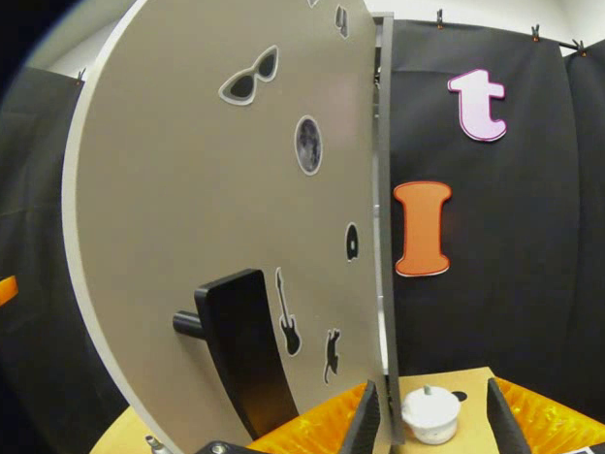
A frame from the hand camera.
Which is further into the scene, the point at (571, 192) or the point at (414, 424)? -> the point at (571, 192)
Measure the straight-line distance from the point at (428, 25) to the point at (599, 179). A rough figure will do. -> 0.31 m
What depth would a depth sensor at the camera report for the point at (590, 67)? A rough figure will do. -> 0.22 m
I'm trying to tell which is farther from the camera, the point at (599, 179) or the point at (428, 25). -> the point at (428, 25)
